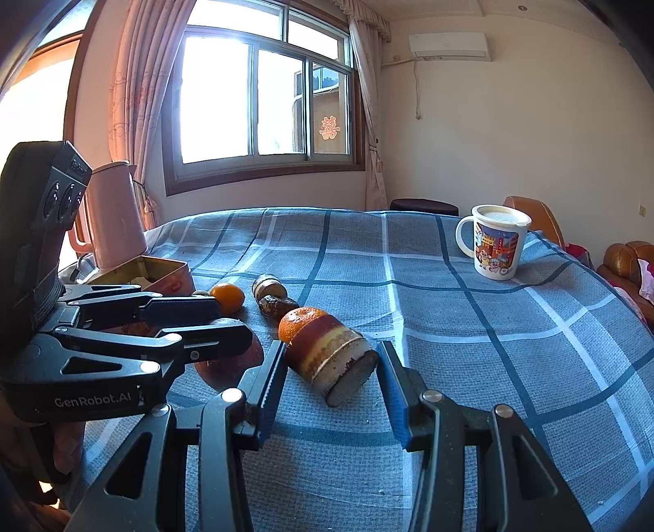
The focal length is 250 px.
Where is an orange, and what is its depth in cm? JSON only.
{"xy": [291, 320], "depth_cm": 19.6}
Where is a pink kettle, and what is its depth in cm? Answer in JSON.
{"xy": [128, 244], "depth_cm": 40.4}
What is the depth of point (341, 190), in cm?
212.2
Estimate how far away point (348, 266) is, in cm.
37.3
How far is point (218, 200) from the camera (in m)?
1.269
